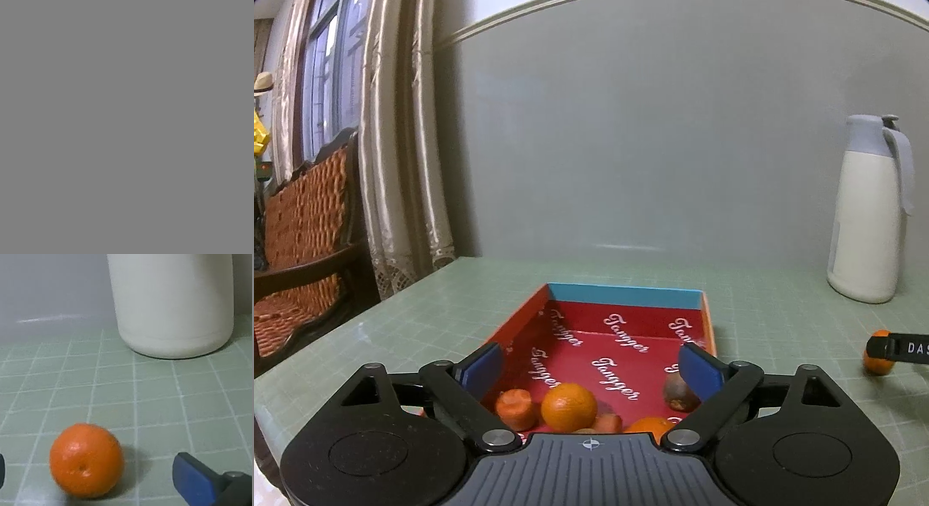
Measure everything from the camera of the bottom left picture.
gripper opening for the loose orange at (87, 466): 0.041m
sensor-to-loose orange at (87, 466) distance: 0.164m
